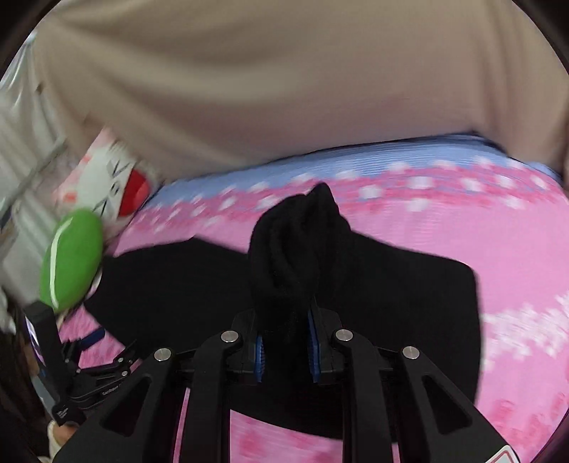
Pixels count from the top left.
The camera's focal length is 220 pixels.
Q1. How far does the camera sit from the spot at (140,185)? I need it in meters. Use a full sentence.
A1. In camera coordinates, the spot at (140,185) has a depth of 0.62 meters.

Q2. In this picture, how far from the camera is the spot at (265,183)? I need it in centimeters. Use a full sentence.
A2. The range from the camera to the spot at (265,183) is 47 centimeters.

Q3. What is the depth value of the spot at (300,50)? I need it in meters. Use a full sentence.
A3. The range from the camera to the spot at (300,50) is 0.23 meters.

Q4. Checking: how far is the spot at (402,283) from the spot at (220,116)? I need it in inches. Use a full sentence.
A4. The actual distance between the spot at (402,283) and the spot at (220,116) is close to 16 inches.

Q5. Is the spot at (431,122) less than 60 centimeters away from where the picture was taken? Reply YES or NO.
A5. YES

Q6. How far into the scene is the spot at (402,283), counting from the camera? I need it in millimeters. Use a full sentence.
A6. In this image, the depth of the spot at (402,283) is roughly 205 millimeters.

